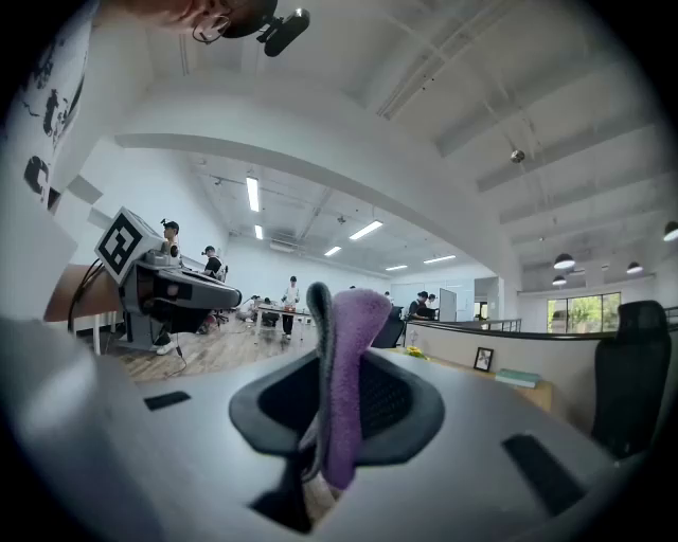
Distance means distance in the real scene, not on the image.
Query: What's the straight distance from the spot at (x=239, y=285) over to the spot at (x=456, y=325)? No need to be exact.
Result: 532 centimeters
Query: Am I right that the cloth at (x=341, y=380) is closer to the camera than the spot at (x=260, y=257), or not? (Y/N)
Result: Y
